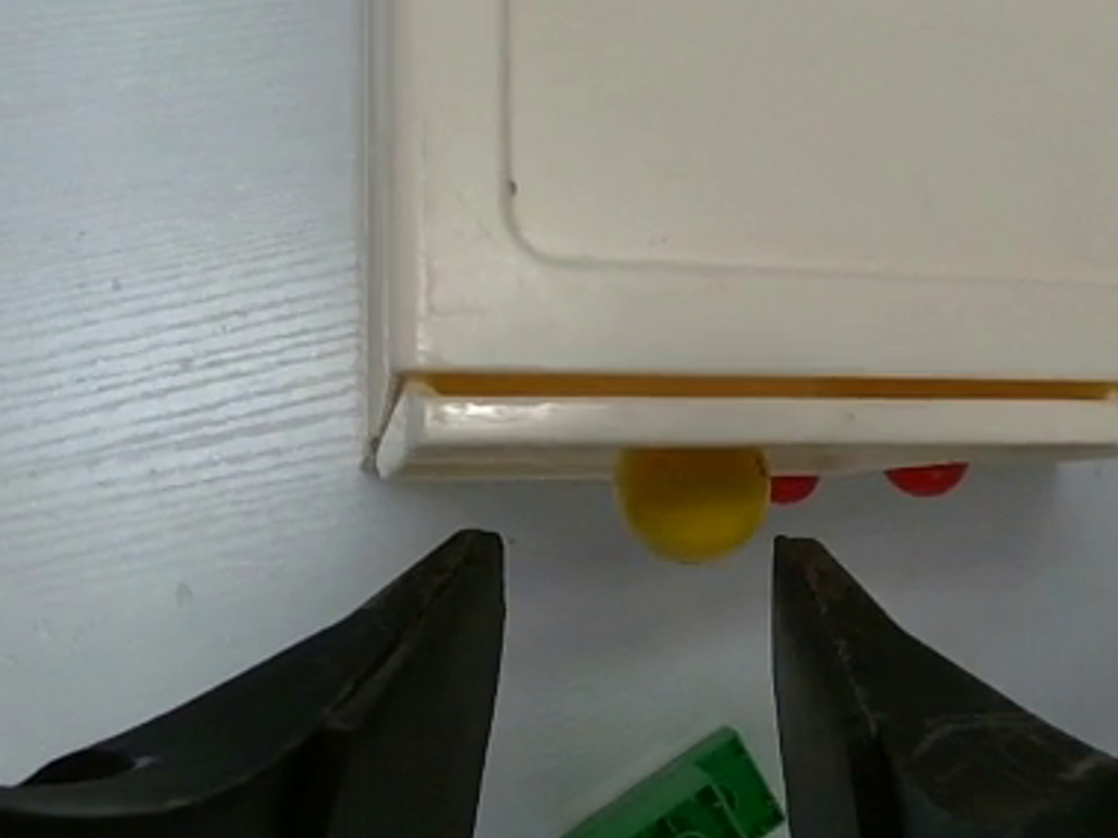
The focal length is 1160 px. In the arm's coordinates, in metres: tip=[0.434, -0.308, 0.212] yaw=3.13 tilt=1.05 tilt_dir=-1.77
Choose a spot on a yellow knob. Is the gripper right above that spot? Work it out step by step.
Yellow knob: pixel (692, 507)
Where the gripper would land: (633, 561)
Error right in the image ≈ 0.004 m
Error up in the image ≈ 0.006 m
Image right, in the arm's axes = (cos(yaw), sin(yaw)) = (cos(3.13), sin(3.13)) = (-1.000, 0.012)
Image up, in the arm's axes = (-sin(yaw), cos(yaw)) = (-0.012, -1.000)
Move = error right * image right + error up * image up = 0.004 * (-1.000, 0.012) + 0.006 * (-0.012, -1.000) = (-0.004, -0.006) m
Goal = tip + move = (0.434, -0.308) + (-0.004, -0.006) = (0.430, -0.314) m
Length of the move = sqrt((-0.004)^2 + (-0.006)^2) = 0.007 m
Lined up (within 0.02 m)? 0.007 < 0.02, so yes
